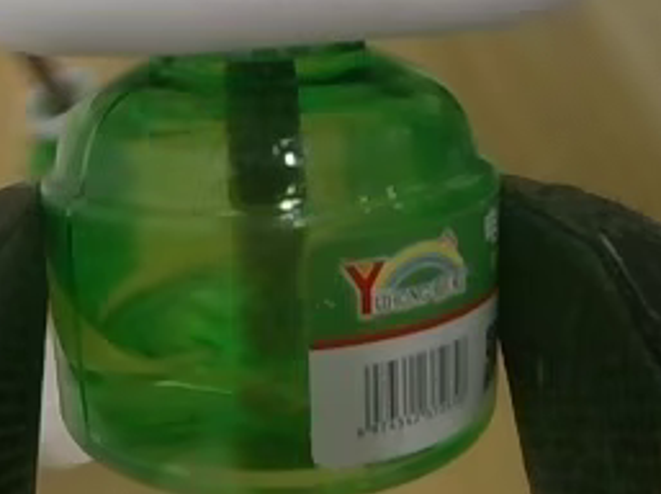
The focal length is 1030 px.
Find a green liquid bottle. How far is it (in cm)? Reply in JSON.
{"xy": [271, 292], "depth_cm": 8.5}
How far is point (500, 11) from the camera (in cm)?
7.6
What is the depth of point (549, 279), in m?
0.09
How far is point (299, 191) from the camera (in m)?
0.08
